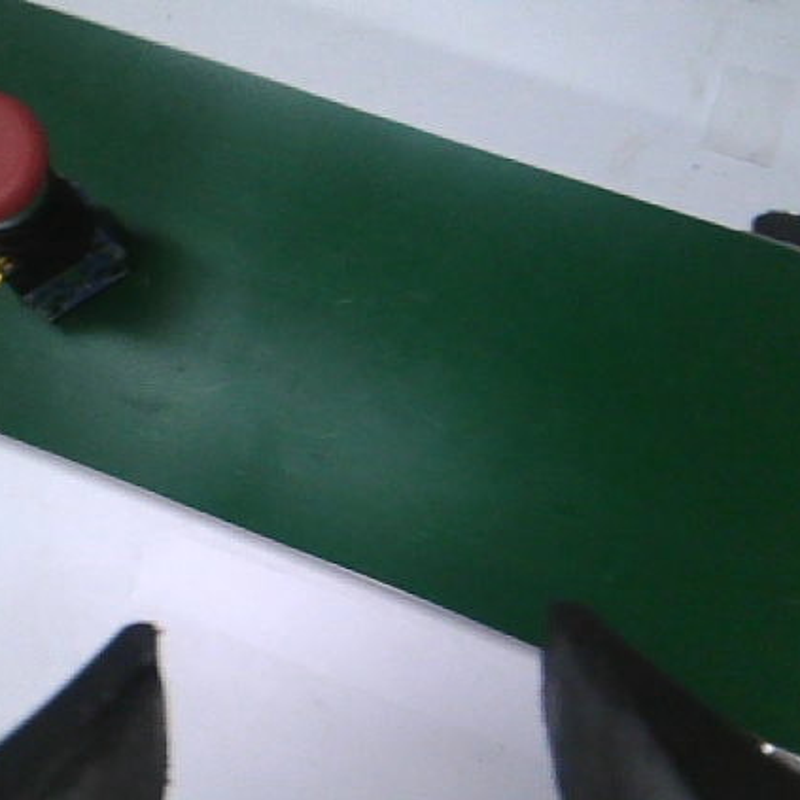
<question>Distance between end-effector fingertips and the red button at 2,190?</question>
<answer>approximately 173 mm</answer>
